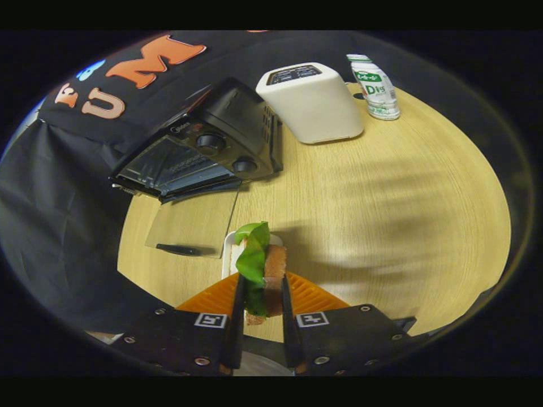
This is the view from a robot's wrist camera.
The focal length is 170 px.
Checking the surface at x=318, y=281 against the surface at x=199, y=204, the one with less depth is the surface at x=318, y=281.
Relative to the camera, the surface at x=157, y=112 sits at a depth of twenty-two inches.
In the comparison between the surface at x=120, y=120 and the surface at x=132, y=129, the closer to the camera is the surface at x=120, y=120.
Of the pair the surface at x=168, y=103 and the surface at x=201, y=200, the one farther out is the surface at x=168, y=103.
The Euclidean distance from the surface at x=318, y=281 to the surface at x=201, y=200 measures eleven inches.
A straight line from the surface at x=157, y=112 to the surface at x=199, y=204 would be twenty-four inches long.
